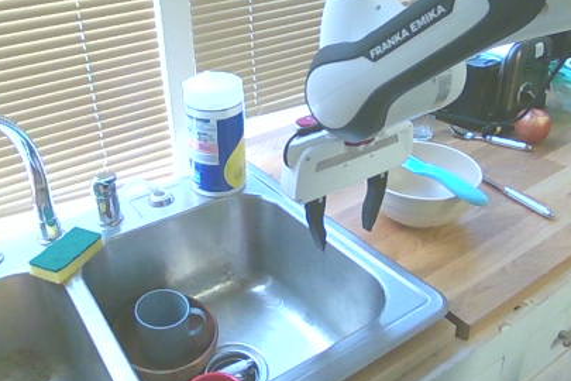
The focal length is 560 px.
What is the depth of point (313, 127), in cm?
68.4
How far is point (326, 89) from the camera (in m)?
0.540
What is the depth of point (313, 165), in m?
0.689
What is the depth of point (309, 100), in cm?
56.7
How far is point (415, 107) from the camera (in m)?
0.560
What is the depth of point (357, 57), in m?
0.512
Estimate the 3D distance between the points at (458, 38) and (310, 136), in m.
0.276
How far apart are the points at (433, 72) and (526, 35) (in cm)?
7.3
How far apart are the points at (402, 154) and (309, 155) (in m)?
0.164
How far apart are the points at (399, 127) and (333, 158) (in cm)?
10.1
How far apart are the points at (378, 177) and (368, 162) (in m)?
0.044
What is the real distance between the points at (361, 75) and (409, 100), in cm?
7.0
